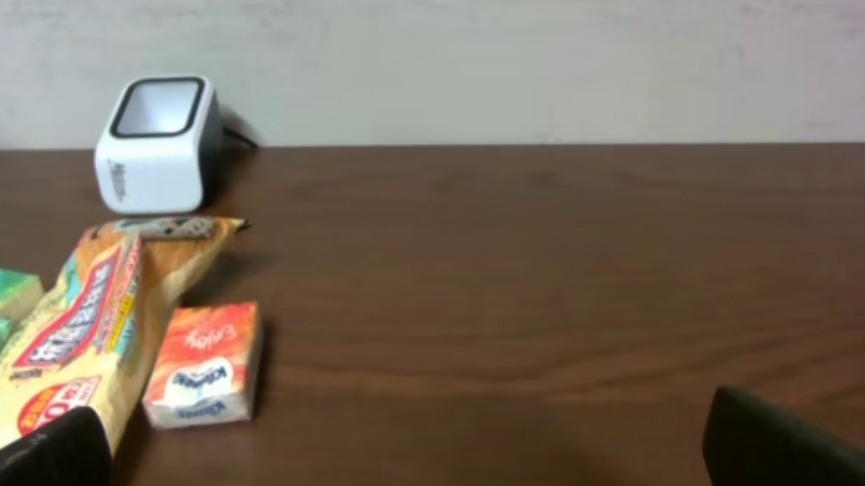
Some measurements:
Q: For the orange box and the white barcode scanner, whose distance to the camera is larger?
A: the white barcode scanner
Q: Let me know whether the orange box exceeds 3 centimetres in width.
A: yes
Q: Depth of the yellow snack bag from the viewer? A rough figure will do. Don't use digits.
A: thirty centimetres
